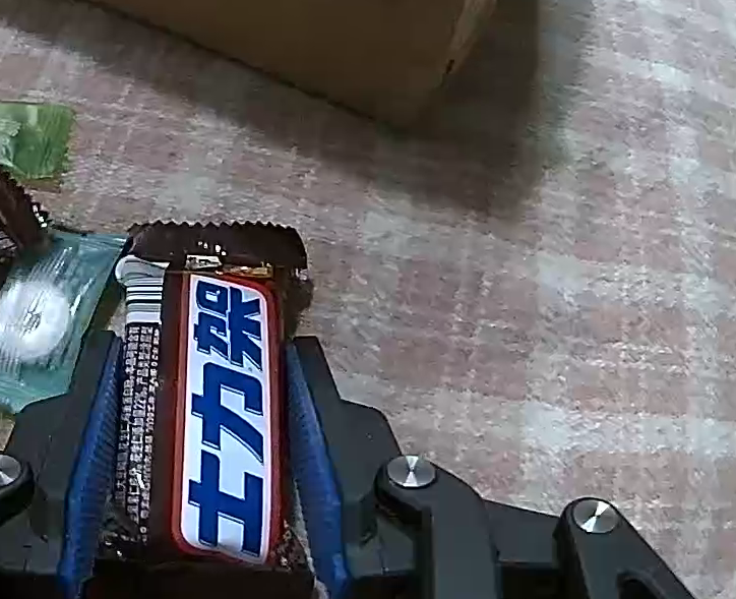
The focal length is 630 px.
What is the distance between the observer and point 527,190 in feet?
0.525

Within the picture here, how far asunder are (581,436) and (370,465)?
7.0 cm

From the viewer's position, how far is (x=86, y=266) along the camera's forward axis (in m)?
0.126

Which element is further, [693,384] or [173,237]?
[693,384]

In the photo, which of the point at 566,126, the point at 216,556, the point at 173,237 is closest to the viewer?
the point at 216,556

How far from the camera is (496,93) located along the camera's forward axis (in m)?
0.171

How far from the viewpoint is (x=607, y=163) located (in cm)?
16.9

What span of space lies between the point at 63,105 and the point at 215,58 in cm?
4.4

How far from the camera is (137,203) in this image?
0.139 metres

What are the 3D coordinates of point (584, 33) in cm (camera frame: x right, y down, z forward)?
(7.7, -8.3, 18.8)

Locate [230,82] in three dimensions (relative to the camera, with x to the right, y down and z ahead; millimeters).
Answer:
(-35, -57, 156)

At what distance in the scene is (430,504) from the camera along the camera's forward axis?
0.081m

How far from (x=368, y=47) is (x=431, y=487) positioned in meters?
0.095

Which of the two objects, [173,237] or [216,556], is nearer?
[216,556]

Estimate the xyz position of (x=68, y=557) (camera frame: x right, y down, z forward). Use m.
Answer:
(-0.034, 0.034, 0.067)

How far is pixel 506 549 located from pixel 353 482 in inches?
0.94

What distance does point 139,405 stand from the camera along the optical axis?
0.102 meters

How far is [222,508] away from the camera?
3.81 inches

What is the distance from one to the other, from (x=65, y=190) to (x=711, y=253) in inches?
7.00

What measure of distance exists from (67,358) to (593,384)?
11.8 cm

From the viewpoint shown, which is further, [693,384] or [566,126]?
[566,126]

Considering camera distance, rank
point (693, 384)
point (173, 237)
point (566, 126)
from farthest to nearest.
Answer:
1. point (566, 126)
2. point (693, 384)
3. point (173, 237)

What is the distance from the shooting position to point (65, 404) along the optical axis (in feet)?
0.295
